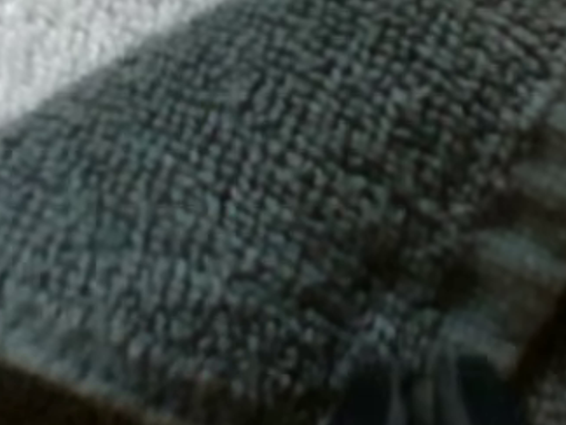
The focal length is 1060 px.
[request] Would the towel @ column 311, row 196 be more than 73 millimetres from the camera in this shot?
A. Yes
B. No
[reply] A
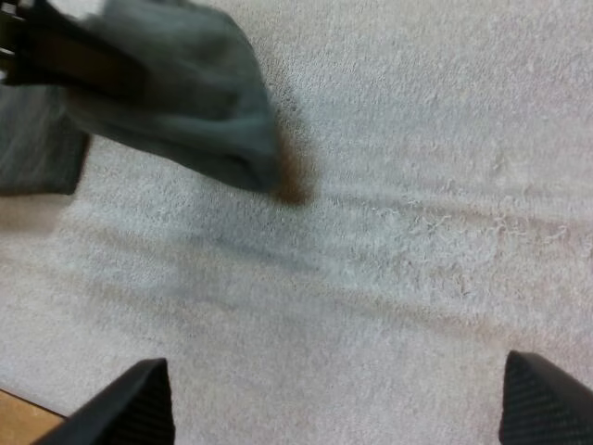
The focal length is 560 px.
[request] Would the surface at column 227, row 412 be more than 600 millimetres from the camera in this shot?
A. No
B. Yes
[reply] A
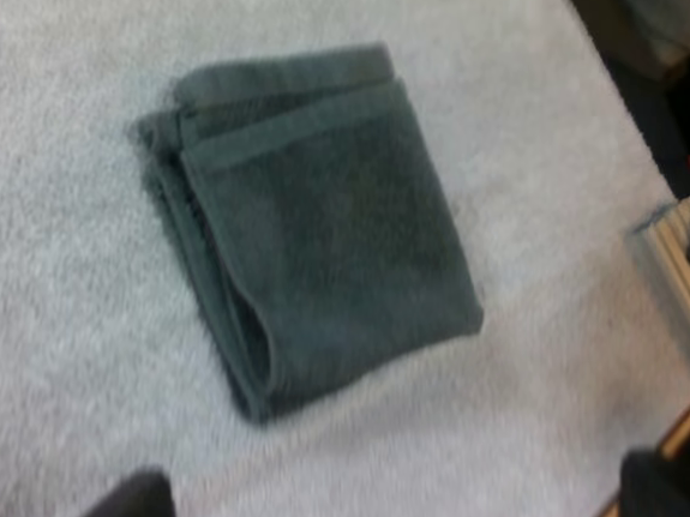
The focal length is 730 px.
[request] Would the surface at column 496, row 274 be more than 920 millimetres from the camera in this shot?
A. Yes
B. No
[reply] B
